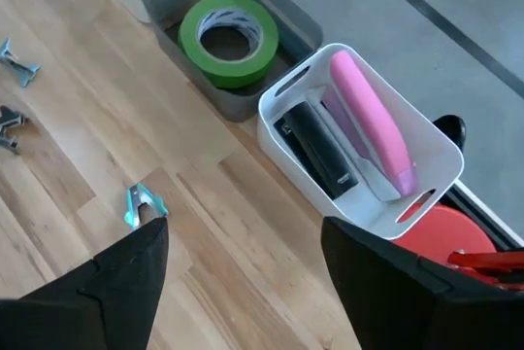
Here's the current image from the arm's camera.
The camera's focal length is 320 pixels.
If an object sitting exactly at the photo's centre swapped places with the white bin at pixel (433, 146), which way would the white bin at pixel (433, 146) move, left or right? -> left
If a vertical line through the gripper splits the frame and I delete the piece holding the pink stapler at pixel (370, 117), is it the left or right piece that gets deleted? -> right
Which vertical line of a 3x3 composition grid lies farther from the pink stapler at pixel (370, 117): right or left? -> left
